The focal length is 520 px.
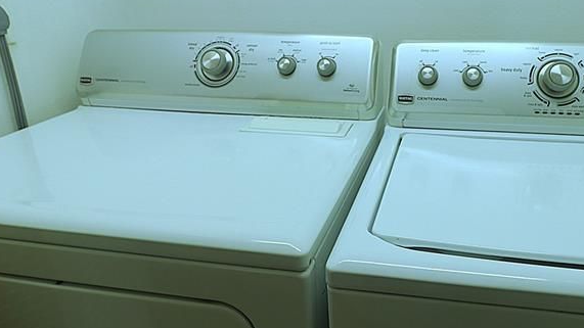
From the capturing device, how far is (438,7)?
52.1 inches

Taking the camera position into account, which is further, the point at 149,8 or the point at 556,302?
the point at 149,8

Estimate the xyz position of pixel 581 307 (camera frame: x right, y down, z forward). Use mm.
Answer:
(334, 166, 559)

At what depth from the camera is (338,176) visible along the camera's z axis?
0.86m

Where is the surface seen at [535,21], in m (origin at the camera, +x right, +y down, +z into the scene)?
(0.63, -0.37, 1.26)

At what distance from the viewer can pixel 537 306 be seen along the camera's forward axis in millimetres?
576

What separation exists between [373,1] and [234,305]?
0.94 m

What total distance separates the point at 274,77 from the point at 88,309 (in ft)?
2.00

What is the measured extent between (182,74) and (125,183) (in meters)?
0.45

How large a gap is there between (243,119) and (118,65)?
0.38 m

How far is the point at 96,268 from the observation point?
0.79m

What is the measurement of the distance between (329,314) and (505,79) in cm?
65

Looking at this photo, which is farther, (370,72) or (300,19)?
(300,19)

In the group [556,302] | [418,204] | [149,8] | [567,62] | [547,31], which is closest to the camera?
[556,302]

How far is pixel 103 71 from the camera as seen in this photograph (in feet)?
4.48

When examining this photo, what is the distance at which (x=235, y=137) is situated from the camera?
3.54ft

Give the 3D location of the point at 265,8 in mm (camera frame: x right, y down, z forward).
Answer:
(-69, -439, 1478)

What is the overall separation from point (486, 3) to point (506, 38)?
11 cm

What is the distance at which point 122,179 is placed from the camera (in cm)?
91

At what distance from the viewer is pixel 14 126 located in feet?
4.34

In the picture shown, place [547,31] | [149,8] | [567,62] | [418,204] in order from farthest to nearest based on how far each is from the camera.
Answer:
[149,8], [547,31], [567,62], [418,204]

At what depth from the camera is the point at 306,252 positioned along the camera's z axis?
68 cm
